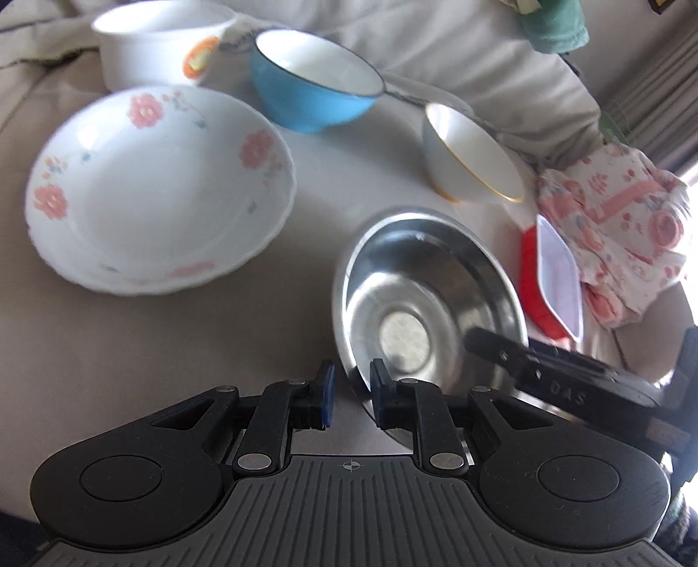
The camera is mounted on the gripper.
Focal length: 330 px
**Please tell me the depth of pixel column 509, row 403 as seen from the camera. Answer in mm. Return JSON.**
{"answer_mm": 82}

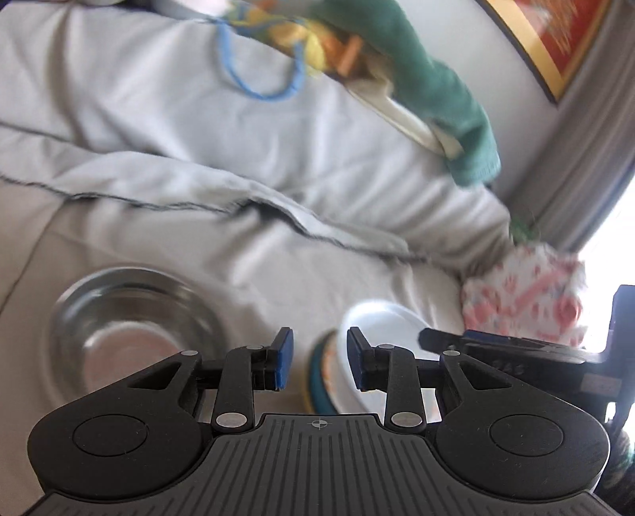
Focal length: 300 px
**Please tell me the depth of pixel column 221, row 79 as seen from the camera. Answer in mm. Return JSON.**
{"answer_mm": 416}

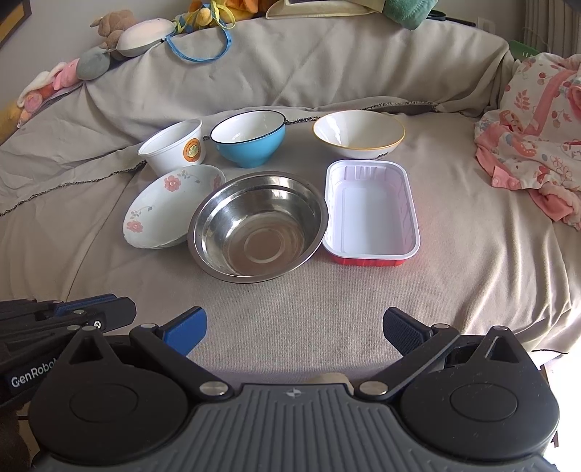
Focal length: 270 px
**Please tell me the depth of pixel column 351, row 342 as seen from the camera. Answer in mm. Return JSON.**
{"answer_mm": 276}

